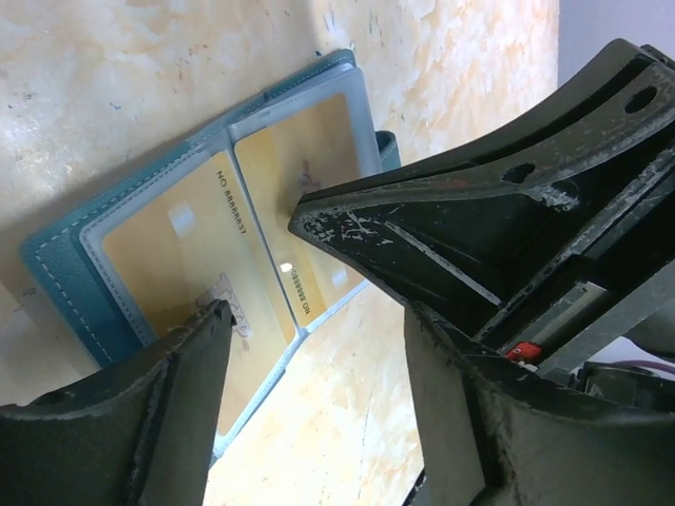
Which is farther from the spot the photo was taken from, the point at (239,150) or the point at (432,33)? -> point at (432,33)
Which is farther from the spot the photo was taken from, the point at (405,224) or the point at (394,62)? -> point at (394,62)
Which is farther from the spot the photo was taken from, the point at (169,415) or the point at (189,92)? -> point at (189,92)
